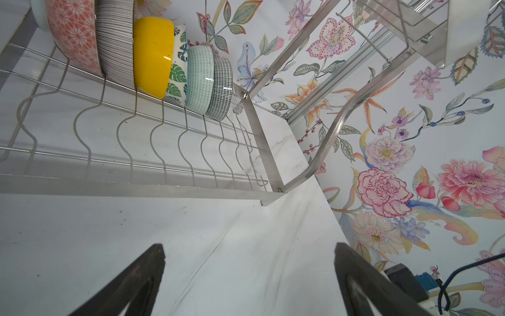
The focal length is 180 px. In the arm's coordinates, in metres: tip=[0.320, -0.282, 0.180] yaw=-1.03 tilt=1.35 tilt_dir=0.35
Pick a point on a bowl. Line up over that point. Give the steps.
Bowl: at (153, 30)
Going straight down, the gripper lands at: (146, 302)
Gap right in the picture ~ -0.132 m (measured parallel to the ground, though from here the point appears right of the landing spot)
Gap up in the picture ~ 0.241 m
Picture right, in the arm's axes = (cos(yaw), sin(yaw)) = (cos(-1.03), sin(-1.03)) = (0.515, -0.857)
Picture up, in the arm's axes = (-sin(yaw), cos(yaw)) = (0.857, 0.515)
Move = gap right * picture right + gap up * picture up = -0.132 * (0.515, -0.857) + 0.241 * (0.857, 0.515) = (0.139, 0.237) m
Goal = tip + move = (0.320, -0.282) + (0.139, 0.237) = (0.459, -0.045) m
Distance to move = sqrt(0.139**2 + 0.237**2) = 0.275 m
Lined up to begin with (within 0.02 m)? 0.275 >= 0.02, so no
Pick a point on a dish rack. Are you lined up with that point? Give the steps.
Dish rack: at (83, 119)
Going straight down, the gripper lands at: (146, 302)
Gap right in the picture ~ -0.151 m
Gap up in the picture ~ 0.164 m
Picture right, in the arm's axes = (cos(yaw), sin(yaw)) = (cos(-1.03), sin(-1.03)) = (0.515, -0.857)
Picture up, in the arm's axes = (-sin(yaw), cos(yaw)) = (0.857, 0.515)
Move = gap right * picture right + gap up * picture up = -0.151 * (0.515, -0.857) + 0.164 * (0.857, 0.515) = (0.063, 0.214) m
Goal = tip + move = (0.320, -0.282) + (0.063, 0.214) = (0.383, -0.068) m
Distance to move = sqrt(0.063**2 + 0.214**2) = 0.223 m
Lined up (within 0.02 m)? 0.223 >= 0.02, so no
